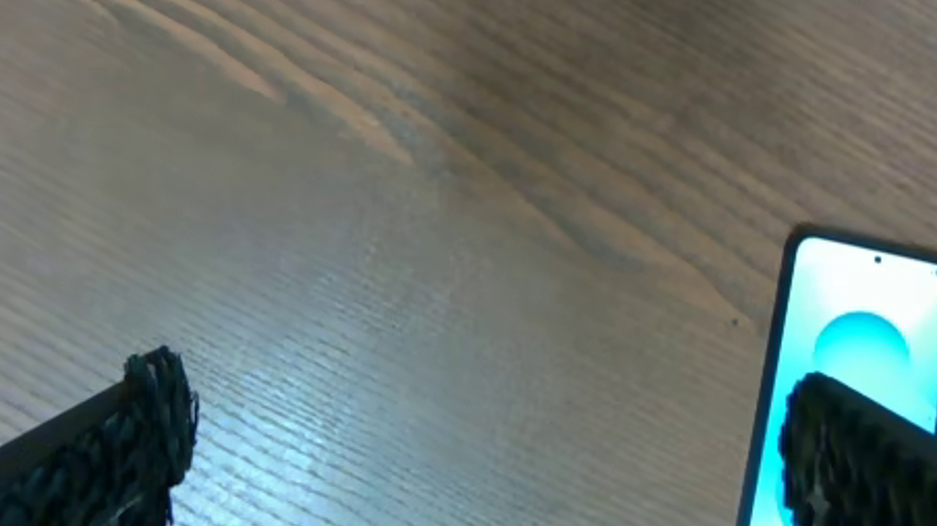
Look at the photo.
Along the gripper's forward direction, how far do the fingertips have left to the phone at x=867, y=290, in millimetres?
Around 164mm.
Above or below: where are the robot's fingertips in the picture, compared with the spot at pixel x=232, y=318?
Below.
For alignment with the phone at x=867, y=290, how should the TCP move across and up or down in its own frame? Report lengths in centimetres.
16.2cm to the right / 9.6cm down.
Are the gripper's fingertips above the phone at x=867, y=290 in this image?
No.
